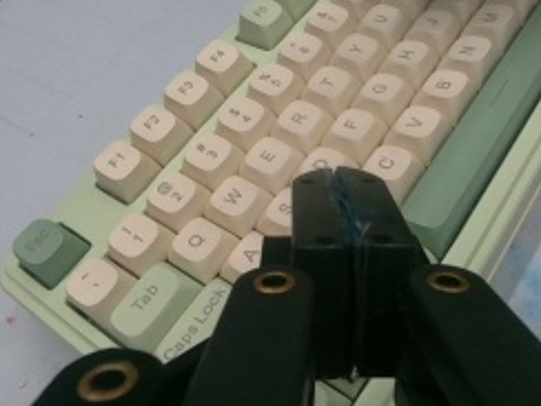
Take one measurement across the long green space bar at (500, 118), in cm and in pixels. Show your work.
Physical size ≈ 1.8 cm
Edges: (473, 100), (517, 129)
Size in pixels = √((517 - 473)² + (129 - 100)²) = 53 px
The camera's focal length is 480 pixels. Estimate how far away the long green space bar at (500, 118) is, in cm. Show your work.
Distance from the camera = focal length · physical size / size in pixels = 480 · 1.8 / 53 = 16.3 cm
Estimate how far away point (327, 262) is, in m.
0.086
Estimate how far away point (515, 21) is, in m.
0.175
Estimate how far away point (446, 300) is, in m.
0.074
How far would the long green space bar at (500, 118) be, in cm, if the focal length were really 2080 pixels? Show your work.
Distance from the camera = focal length · physical size / size in pixels = 2080 · 1.8 / 53 = 70.6 cm
